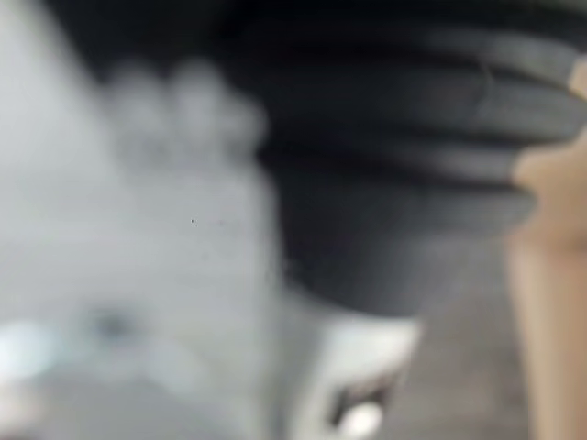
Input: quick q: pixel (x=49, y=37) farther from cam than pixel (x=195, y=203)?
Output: no
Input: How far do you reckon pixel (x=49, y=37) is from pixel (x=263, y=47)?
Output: 3.2 inches
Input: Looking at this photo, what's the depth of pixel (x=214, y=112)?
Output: 3.9 inches
